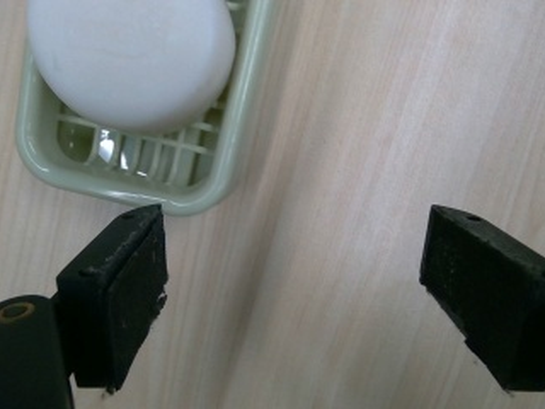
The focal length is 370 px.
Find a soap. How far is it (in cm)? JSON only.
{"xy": [133, 55], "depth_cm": 11.5}
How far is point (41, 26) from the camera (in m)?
0.12
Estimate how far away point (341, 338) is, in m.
0.18
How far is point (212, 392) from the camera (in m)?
0.19
